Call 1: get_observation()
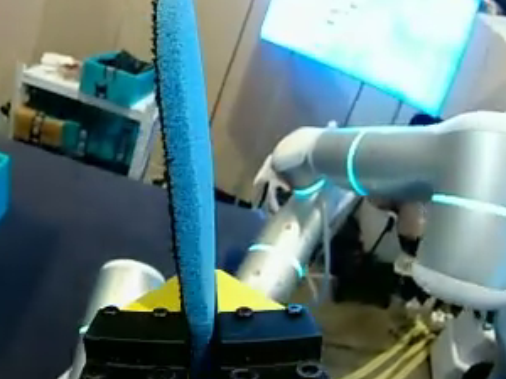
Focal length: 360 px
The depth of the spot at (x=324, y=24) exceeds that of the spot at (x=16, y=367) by 125 cm.
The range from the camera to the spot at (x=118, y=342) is 8 cm.
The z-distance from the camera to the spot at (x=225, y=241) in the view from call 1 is 93 cm.
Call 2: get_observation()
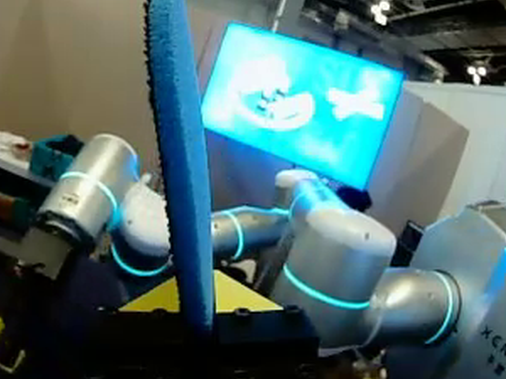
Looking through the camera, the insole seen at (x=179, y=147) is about 7 cm away.
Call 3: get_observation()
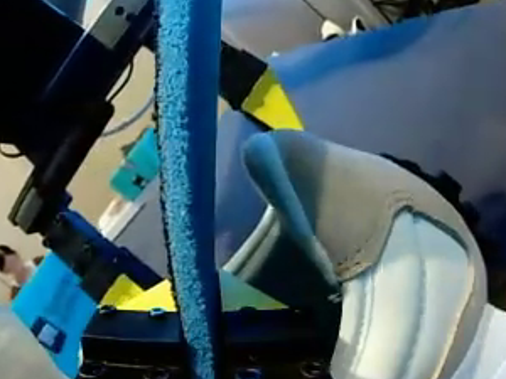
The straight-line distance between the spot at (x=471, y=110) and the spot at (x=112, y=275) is 23 cm.
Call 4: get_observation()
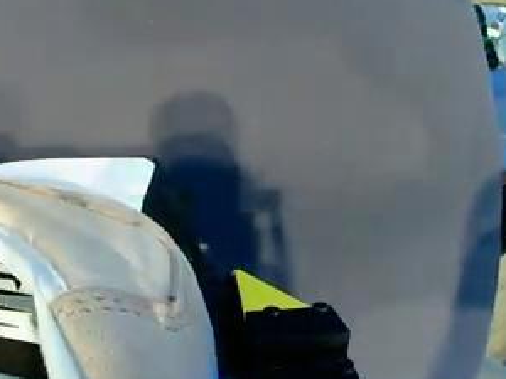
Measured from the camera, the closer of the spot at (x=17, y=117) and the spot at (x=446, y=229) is the spot at (x=17, y=117).
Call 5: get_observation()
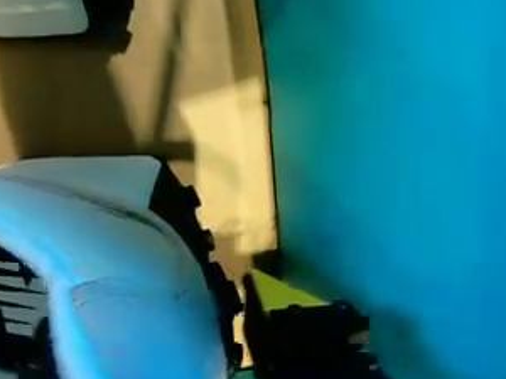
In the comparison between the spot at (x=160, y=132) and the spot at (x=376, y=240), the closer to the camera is the spot at (x=376, y=240).
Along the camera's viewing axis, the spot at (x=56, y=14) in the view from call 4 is 25 cm out.
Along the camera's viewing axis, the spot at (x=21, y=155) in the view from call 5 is 13 cm out.
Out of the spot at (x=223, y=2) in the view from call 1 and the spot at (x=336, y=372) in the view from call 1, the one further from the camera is the spot at (x=223, y=2) in the view from call 1.
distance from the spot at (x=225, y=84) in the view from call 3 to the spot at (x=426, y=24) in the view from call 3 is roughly 30 cm
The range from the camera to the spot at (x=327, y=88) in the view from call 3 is 45 cm.
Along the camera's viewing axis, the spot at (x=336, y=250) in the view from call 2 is 38 cm out.
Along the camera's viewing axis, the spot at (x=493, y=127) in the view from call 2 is 257 cm out.
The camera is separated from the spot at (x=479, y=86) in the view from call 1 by 200 cm.
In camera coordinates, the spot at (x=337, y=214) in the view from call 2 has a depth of 41 cm.
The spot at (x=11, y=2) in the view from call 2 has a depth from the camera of 192 cm.
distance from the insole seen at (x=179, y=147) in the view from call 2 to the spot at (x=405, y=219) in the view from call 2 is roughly 287 cm
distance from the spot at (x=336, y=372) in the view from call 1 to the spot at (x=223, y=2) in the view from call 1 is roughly 220 cm
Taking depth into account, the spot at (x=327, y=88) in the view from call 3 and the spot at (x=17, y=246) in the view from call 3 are 251 cm apart.
